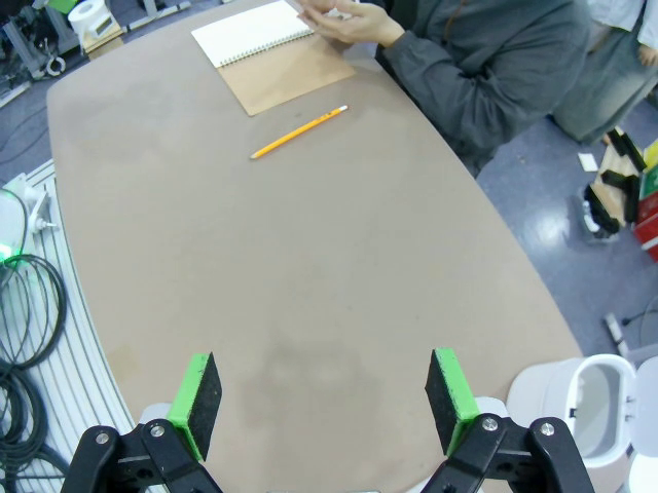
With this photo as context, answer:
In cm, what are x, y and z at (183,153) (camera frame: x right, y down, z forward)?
(-22.3, -15.1, 52.3)

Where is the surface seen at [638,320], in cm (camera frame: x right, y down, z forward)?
(166.3, 36.6, 149.2)

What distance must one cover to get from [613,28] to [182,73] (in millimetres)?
1725

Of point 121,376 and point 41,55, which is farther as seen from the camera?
point 41,55

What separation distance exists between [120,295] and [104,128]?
0.30 m

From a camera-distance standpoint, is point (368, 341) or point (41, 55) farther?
point (41, 55)

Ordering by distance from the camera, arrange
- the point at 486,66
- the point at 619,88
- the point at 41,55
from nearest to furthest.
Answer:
the point at 486,66 → the point at 619,88 → the point at 41,55

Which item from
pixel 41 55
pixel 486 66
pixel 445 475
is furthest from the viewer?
pixel 41 55

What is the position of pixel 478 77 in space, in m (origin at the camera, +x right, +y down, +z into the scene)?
(0.244, -0.289, 0.534)

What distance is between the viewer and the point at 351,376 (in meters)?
0.44

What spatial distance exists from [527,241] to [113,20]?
7.406 feet

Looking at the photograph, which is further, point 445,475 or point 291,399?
point 291,399

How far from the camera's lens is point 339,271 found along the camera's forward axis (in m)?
0.48

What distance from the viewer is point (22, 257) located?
0.55 m

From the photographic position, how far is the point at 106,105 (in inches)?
21.53

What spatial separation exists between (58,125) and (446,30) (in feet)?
2.30

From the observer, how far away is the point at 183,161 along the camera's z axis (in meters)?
0.52

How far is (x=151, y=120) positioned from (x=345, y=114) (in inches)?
12.63

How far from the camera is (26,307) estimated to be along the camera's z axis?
21.55 inches

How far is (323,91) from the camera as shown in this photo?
0.58m

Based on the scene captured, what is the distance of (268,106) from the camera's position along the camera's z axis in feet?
1.85

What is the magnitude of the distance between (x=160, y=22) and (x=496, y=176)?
210.8cm

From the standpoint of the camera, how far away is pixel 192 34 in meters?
0.62
